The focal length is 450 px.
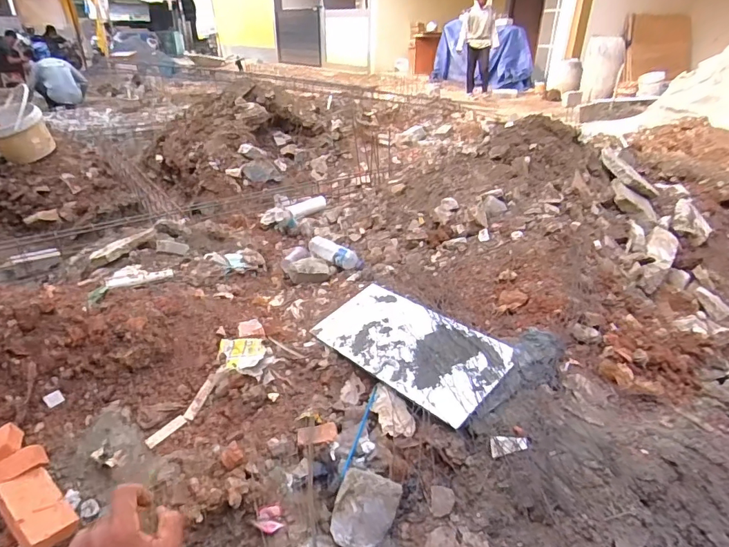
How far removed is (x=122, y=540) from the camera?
0.44 m

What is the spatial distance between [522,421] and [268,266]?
1176 millimetres

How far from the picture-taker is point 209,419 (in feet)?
3.31

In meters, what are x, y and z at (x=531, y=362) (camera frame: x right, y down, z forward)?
(0.366, 0.196, 0.994)

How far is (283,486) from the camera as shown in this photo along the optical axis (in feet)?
3.02

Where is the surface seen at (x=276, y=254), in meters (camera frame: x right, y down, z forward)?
(-0.370, -0.080, 1.903)

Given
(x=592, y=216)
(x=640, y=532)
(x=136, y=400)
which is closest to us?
(x=640, y=532)

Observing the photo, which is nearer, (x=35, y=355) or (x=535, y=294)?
(x=35, y=355)

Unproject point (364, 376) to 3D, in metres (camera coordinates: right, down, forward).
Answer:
(0.001, 0.252, 1.115)

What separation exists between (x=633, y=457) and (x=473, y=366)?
33.5 cm

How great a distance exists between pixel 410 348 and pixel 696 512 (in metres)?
0.61

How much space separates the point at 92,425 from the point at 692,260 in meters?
2.24

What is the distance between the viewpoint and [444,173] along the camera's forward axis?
2012 mm

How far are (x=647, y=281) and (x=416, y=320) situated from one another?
1.07 metres

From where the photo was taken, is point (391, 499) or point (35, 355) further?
point (35, 355)

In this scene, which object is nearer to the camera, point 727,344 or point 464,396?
point 464,396

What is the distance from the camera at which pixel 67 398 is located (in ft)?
3.46

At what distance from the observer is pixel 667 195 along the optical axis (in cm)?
219.7

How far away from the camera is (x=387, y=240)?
1.76 m

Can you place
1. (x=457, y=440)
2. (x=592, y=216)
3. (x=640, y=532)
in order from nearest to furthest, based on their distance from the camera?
(x=640, y=532) < (x=457, y=440) < (x=592, y=216)

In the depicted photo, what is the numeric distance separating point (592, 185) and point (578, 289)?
3.289 feet

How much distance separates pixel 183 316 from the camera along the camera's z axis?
1.21 meters

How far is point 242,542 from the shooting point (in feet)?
2.78
